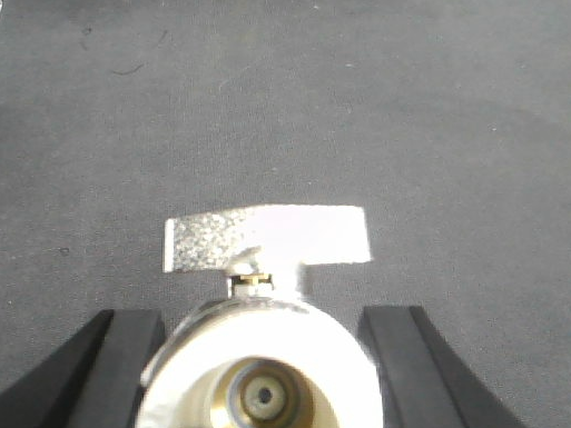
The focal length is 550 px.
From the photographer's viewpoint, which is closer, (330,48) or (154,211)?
(154,211)

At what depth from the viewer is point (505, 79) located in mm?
634

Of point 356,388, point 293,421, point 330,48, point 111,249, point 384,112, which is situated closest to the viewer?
point 356,388

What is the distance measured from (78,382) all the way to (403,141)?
20.41 inches

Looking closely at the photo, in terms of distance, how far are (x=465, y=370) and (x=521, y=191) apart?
48.3cm

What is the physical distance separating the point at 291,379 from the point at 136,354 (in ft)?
0.109

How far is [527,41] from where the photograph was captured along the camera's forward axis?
0.676m

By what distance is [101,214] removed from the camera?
1.706 feet

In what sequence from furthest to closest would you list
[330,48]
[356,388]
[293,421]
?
[330,48]
[293,421]
[356,388]

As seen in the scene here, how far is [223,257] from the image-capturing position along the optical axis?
117 millimetres

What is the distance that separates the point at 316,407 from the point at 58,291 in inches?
16.53

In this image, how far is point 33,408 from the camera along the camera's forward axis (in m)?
0.079

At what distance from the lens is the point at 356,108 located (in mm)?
603

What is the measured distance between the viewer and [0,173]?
1.815ft

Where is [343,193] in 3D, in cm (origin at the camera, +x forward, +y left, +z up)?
(53.2, -5.6, 1.9)

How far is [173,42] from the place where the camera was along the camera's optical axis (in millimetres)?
671

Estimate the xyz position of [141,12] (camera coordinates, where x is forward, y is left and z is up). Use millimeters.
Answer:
(708, 190, 268)

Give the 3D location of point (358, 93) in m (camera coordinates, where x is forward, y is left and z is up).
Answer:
(0.617, -0.082, 0.135)

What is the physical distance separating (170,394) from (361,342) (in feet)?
0.116

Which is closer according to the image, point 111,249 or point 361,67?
point 111,249

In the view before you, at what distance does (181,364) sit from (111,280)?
0.411 metres

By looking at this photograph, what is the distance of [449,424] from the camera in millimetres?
82

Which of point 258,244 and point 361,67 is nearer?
point 258,244
